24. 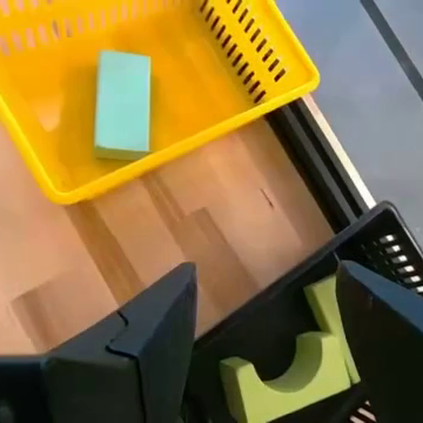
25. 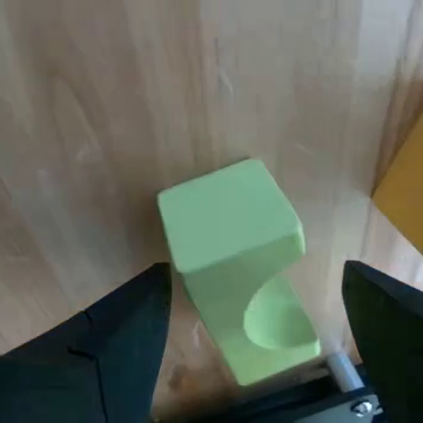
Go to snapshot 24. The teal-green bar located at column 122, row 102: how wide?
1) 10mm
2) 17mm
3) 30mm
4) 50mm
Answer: 3
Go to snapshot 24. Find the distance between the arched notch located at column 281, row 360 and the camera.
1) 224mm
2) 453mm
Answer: 1
